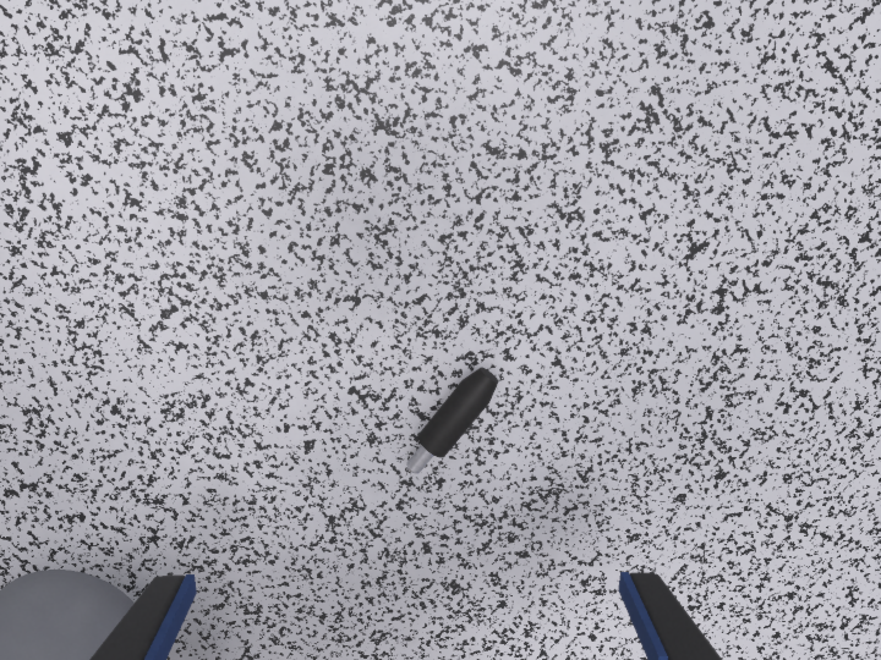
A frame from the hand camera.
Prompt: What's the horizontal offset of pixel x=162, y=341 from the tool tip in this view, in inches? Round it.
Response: left by 3in

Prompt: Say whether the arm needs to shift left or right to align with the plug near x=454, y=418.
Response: right

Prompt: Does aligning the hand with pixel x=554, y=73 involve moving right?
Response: yes

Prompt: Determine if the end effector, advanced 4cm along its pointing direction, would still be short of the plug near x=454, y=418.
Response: yes

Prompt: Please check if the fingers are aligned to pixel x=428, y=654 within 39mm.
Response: no

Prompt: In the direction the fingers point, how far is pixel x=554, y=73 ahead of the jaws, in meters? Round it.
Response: about 0.07m

